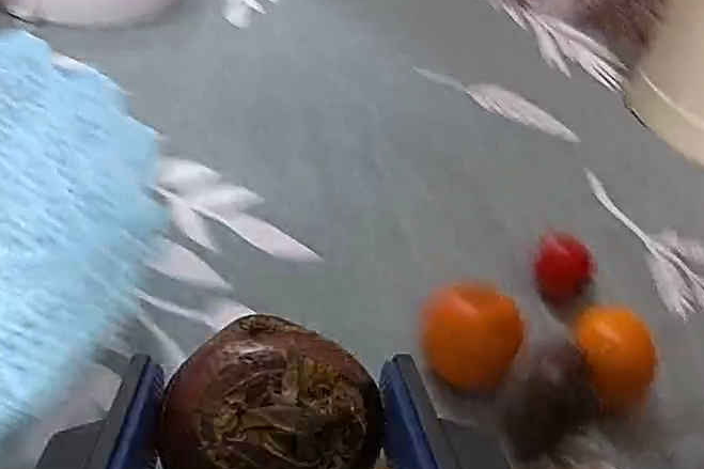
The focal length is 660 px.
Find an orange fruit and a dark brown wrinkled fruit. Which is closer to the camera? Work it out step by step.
Orange fruit: pixel (472, 327), depth ≈ 21.9 cm
Dark brown wrinkled fruit: pixel (270, 418), depth ≈ 10.4 cm
Compare the depths: 10.4 < 21.9
Closer to the camera: dark brown wrinkled fruit
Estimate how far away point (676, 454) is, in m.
0.214
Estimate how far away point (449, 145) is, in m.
0.358
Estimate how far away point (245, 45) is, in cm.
41.5
